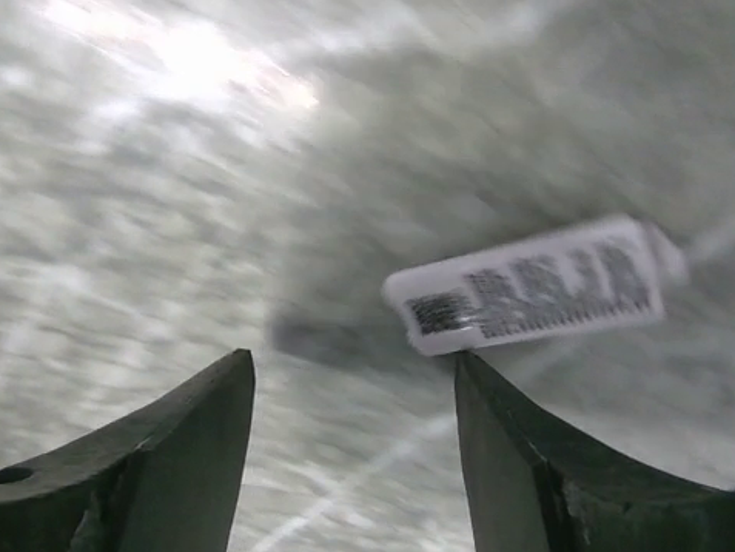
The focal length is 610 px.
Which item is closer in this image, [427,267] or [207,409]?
[207,409]

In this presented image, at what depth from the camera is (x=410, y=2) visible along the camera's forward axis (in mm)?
109

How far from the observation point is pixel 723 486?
0.507 ft

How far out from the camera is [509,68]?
0.367 ft

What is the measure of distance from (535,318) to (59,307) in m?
0.127

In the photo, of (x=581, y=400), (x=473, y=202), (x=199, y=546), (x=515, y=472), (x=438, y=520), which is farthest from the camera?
(x=438, y=520)

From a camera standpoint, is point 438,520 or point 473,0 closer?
point 473,0

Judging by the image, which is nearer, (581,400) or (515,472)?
(515,472)

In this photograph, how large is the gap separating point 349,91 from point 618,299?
7.3 centimetres

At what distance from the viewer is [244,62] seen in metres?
0.121

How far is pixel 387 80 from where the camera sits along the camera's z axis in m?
0.117

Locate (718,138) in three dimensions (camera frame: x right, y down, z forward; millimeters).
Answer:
(65, -25, 111)

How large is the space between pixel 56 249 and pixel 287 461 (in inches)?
3.50

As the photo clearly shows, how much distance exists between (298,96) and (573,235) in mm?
63

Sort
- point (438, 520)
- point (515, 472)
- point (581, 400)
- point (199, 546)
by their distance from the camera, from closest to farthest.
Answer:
point (515, 472), point (199, 546), point (581, 400), point (438, 520)

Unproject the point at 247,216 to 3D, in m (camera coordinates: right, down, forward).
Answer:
(-0.028, -0.014, 0.140)

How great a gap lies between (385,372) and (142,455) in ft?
0.271

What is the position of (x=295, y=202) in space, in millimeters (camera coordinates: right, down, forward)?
(-16, -16, 136)

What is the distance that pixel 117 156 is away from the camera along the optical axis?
0.139 metres

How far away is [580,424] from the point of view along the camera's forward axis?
15.3 cm

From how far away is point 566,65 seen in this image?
0.109 metres

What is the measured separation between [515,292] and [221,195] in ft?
0.230

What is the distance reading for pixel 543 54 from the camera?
4.30 inches
